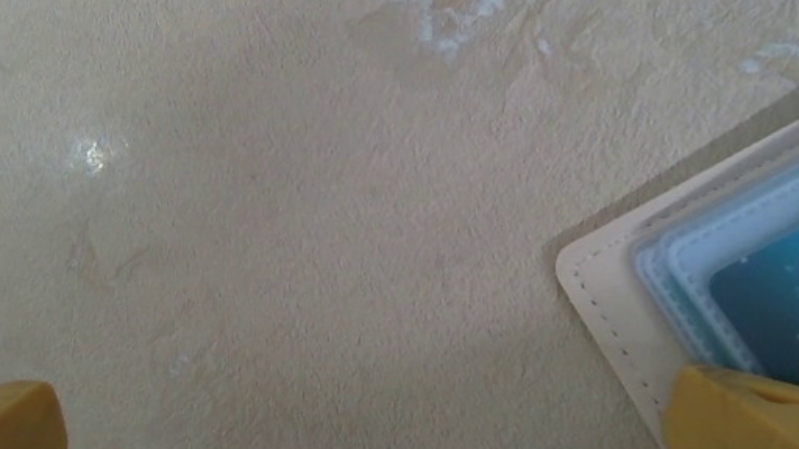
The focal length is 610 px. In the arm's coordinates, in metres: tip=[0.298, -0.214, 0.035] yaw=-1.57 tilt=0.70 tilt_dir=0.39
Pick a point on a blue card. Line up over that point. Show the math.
Blue card: at (787, 298)
Where the gripper would land: (389, 382)
Gap right in the picture ≈ 0.062 m
Gap up in the picture ≈ 0.016 m
Picture right, in the arm's axes = (cos(yaw), sin(yaw)) = (cos(-1.57), sin(-1.57)) = (0.001, -1.000)
Picture up, in the arm's axes = (-sin(yaw), cos(yaw)) = (1.000, 0.001)
Move = gap right × picture right + gap up × picture up = 0.062 × (0.001, -1.000) + 0.016 × (1.000, 0.001) = (0.016, -0.062) m
Goal = tip + move = (0.298, -0.214) + (0.016, -0.062) = (0.314, -0.276) m
Distance to move = √(0.016² + (-0.062)²) = 0.064 m
Lined up already (within 0.02 m)? 0.064 ≥ 0.02, so no
